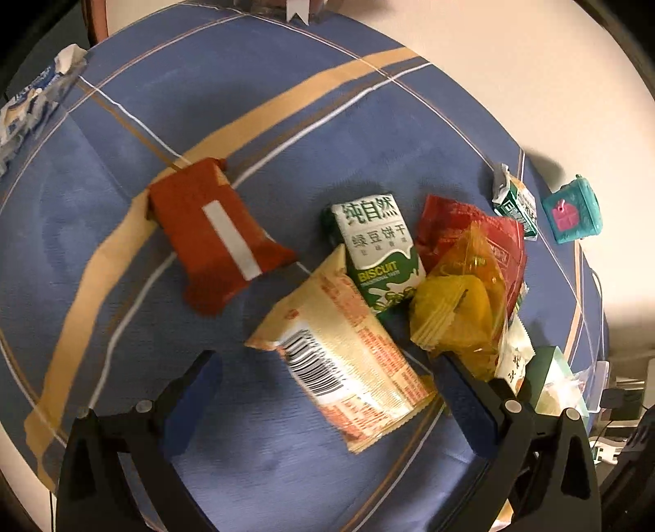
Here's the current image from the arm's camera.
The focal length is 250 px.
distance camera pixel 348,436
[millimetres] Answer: 100
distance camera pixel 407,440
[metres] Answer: 0.138
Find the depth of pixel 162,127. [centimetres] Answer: 12.7
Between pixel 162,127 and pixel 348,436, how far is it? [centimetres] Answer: 22.5
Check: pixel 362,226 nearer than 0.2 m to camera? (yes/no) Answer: Yes.
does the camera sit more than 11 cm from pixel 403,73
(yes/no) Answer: Yes.
